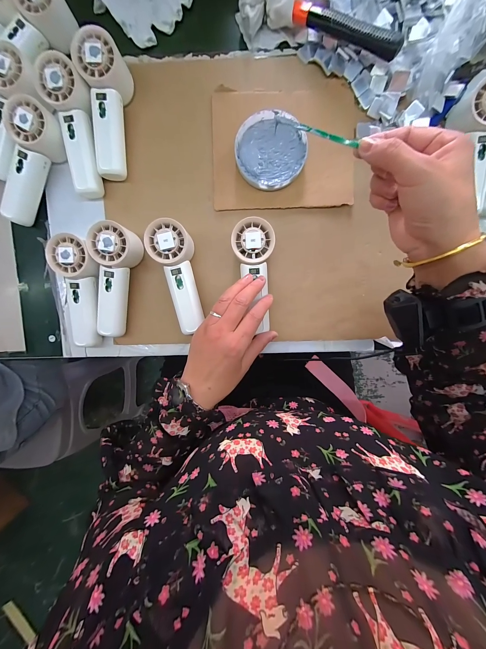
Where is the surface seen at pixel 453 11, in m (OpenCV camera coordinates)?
(0.251, -0.372, 0.273)

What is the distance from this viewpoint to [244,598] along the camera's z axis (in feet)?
0.455

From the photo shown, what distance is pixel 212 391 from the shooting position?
27.8 cm

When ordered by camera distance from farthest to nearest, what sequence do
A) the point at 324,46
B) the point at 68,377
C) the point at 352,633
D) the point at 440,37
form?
the point at 68,377
the point at 324,46
the point at 440,37
the point at 352,633

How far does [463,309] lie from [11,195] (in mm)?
583

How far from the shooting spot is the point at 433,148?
210 mm

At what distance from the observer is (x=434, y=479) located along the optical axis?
211mm

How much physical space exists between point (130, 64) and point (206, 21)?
131mm

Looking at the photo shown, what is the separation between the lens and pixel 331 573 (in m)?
0.140

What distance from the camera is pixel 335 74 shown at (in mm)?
328

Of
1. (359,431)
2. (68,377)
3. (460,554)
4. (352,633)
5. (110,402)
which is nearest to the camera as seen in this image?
(352,633)

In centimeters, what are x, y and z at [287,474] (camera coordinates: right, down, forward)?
(3.8, 12.6, 19.3)

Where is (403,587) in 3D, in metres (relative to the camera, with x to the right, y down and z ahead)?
(0.097, 0.158, 0.138)

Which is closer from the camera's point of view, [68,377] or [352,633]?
[352,633]

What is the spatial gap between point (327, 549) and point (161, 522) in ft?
0.412

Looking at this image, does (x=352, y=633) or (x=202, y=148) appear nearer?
(x=352, y=633)

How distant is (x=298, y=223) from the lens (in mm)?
342

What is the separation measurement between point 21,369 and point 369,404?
1.271 metres

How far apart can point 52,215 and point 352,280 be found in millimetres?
478

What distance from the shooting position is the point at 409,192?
0.206m

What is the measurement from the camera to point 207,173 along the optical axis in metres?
0.343

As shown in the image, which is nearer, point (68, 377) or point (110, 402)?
point (68, 377)

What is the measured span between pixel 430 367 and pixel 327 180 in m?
0.293
